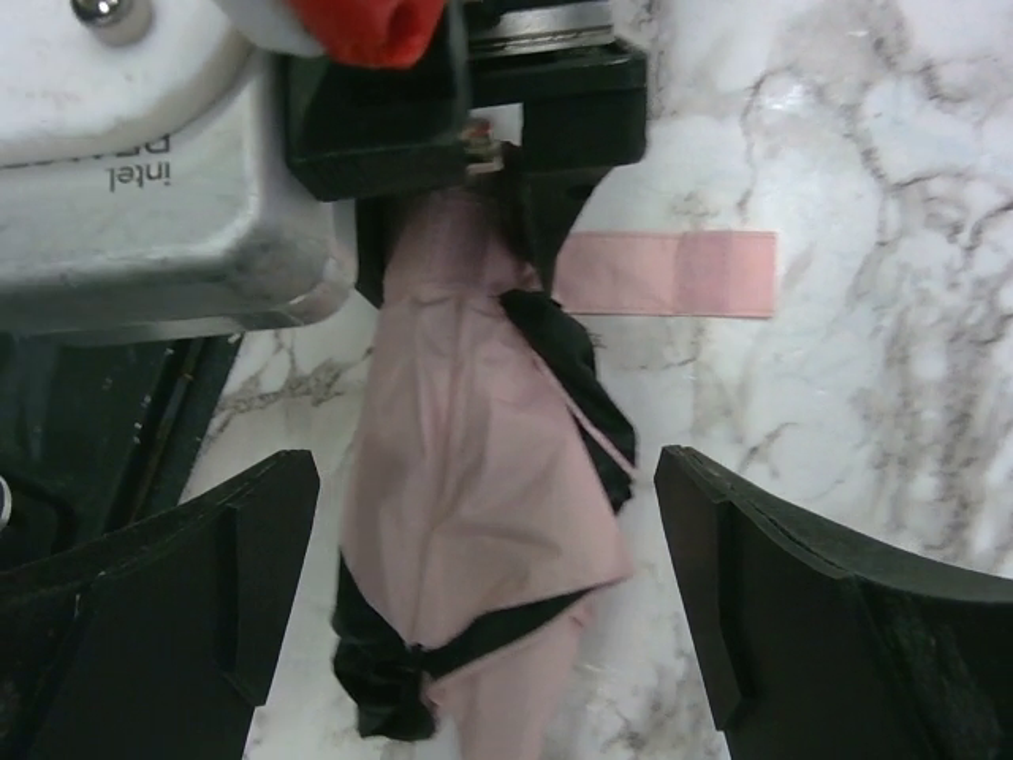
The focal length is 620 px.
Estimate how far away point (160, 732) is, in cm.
8.3
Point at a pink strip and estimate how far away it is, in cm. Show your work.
Pixel: (610, 273)
Opposite edges: (664, 235), (664, 314)
Size in pixels = 314 - 235 = 79 px
Actual size ~ 2.9 cm
Distance from the camera = focal length * actual size / size in pixels = 620 * 2.9 / 79 = 22.8 cm
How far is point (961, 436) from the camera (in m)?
0.208
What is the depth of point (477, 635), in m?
0.158
